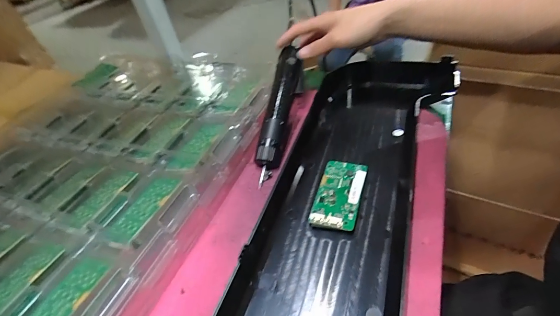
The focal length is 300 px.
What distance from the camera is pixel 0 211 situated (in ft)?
1.235

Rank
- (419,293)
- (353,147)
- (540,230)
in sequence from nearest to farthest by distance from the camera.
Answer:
(419,293) → (353,147) → (540,230)

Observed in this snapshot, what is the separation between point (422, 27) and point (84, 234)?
466 millimetres

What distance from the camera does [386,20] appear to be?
1.225 feet

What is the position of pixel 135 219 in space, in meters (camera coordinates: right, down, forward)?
(-0.159, 0.068, 0.332)

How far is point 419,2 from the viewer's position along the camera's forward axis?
1.211 ft

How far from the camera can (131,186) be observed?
1.241ft

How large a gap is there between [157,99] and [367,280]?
1.410 feet

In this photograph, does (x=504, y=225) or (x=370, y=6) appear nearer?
(x=370, y=6)

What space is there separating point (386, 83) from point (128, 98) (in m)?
0.451

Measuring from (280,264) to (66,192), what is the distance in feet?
0.981

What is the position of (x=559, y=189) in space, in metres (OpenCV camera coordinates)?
(0.493, 0.056, 0.531)

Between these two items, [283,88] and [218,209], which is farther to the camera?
[283,88]

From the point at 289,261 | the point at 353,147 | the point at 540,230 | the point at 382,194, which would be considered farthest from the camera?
the point at 540,230

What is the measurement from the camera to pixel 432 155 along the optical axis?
37.5 cm

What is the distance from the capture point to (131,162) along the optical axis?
0.415m

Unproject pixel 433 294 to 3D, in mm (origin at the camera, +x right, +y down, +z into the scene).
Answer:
(134, 118, 261)

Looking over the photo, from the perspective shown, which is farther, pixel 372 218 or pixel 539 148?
pixel 539 148

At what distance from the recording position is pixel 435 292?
262 millimetres

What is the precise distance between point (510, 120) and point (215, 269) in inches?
20.30

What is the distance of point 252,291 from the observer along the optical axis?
11.16 inches

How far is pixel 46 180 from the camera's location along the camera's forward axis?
0.413m

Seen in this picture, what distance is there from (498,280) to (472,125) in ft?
0.838
